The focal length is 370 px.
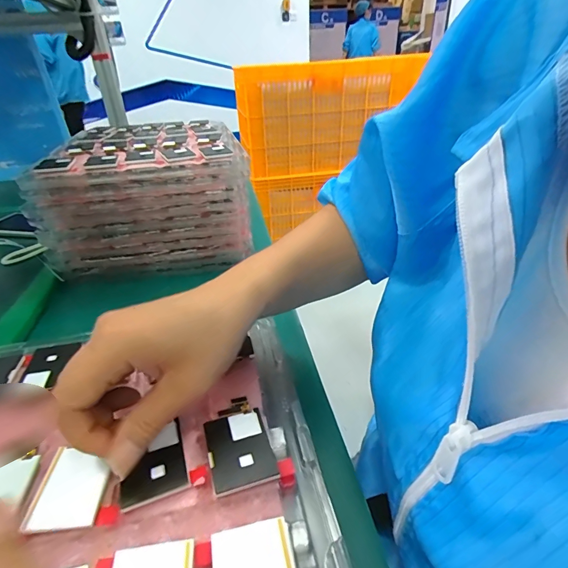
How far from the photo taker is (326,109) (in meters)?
1.342

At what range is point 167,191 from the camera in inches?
17.59

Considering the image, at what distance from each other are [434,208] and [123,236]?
1.228 ft

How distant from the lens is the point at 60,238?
44.5 centimetres

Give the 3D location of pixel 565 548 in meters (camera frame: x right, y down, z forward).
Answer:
(0.096, 0.091, 0.126)

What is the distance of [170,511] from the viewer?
7.36 inches

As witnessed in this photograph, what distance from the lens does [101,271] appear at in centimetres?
47.8

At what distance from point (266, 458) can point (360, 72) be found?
1.412m

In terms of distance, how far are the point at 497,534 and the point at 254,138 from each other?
140.0cm

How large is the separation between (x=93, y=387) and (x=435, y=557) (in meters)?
0.182

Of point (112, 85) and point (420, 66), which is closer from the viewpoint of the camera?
point (112, 85)

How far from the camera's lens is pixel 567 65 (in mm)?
126

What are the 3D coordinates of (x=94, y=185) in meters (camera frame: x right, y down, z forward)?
(-0.217, -0.113, 0.423)

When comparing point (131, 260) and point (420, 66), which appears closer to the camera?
point (131, 260)

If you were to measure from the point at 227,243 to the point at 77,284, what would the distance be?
0.648 ft

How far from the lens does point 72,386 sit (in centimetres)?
17.8

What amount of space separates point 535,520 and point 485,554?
0.093 ft

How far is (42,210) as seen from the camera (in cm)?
42.2

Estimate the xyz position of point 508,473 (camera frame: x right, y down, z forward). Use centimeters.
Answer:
(8.9, 7.5, 14.6)

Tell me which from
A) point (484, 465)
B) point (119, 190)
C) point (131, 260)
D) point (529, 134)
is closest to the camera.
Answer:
point (529, 134)

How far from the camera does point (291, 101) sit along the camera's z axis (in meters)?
1.320

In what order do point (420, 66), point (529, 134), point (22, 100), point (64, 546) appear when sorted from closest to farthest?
point (529, 134) → point (64, 546) → point (22, 100) → point (420, 66)

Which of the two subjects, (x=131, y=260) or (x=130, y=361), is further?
(x=131, y=260)
